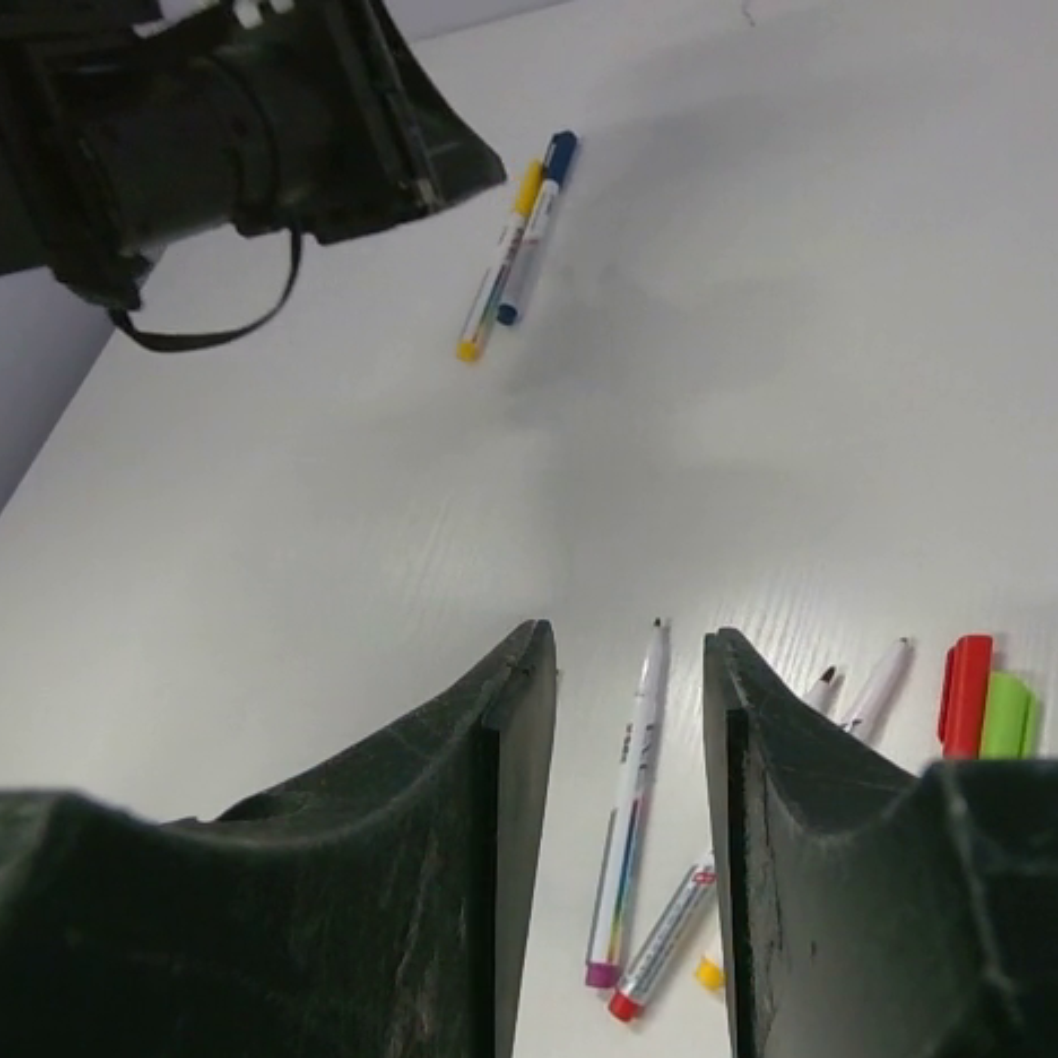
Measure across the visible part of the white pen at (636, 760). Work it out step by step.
Real size ≈ 13.1 cm
Opposite edges: (600, 985), (659, 620)
Size in pixels = √((659 − 600)² + (985 − 620)²) = 370 px
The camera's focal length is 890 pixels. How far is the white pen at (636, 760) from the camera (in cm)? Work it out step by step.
Depth = focal length × real size / size in pixels = 890 × 13.1 / 370 = 31.5 cm
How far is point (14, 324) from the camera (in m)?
0.67
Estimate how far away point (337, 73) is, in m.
0.33
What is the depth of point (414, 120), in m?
0.37
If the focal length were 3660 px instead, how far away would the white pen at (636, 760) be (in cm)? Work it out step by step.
Depth = focal length × real size / size in pixels = 3660 × 13.1 / 370 = 129.6 cm
